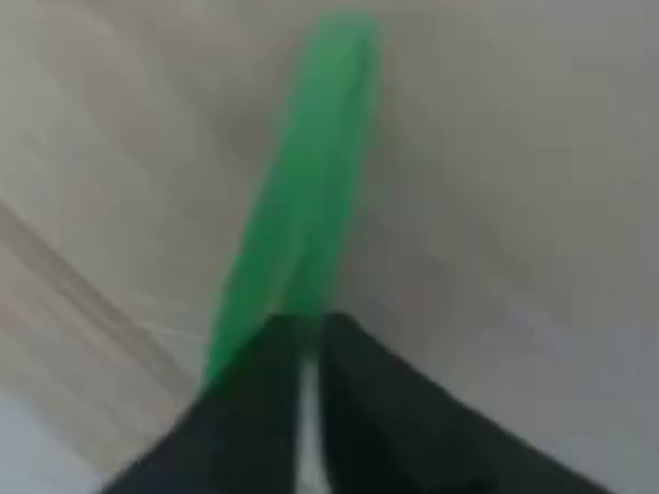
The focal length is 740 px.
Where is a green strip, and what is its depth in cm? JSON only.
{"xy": [283, 274], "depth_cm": 9.9}
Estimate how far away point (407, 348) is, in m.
0.10
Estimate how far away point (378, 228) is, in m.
0.10
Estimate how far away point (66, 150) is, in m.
0.10
